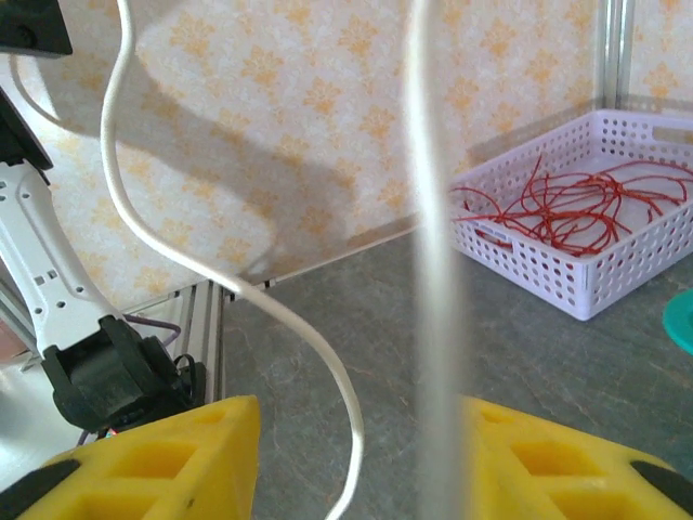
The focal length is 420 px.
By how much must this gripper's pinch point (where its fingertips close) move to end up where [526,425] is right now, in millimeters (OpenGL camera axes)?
(31, 5, 19)

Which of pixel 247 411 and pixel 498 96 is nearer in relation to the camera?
pixel 247 411

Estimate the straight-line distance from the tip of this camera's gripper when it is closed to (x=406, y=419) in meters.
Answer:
0.316

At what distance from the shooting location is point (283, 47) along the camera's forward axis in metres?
0.579

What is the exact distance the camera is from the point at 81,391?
1.116 feet

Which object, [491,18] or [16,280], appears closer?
[16,280]

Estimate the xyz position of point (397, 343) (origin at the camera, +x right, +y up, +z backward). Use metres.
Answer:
(0.052, -0.096, -0.466)

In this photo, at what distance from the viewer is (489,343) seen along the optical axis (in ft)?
1.412

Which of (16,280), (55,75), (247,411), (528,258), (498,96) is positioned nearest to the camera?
(247,411)

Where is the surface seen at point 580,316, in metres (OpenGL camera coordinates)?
(0.228, -0.060, -0.417)

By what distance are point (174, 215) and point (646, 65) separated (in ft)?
2.514

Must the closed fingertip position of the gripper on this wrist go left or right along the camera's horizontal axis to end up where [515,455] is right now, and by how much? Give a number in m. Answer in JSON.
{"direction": "right", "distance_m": 0.026}

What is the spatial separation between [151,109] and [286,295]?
31.6 centimetres

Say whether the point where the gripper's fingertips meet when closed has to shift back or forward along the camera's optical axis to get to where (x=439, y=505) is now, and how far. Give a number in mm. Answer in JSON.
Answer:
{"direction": "forward", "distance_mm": 221}

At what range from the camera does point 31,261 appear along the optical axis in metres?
0.370

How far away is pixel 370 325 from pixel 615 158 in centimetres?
47.5

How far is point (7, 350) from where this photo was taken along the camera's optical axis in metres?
0.660

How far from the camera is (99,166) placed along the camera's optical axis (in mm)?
594

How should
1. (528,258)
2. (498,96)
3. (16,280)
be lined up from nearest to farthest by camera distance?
(16,280) < (528,258) < (498,96)

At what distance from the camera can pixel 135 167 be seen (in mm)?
605

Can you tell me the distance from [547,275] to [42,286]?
0.472m

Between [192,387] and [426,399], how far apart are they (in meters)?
0.268

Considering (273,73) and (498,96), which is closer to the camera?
(273,73)

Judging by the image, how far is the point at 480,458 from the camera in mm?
70

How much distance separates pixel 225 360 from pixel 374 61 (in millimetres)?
463

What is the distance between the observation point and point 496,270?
1.681ft

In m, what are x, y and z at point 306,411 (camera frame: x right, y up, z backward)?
(-0.044, -0.155, -0.424)
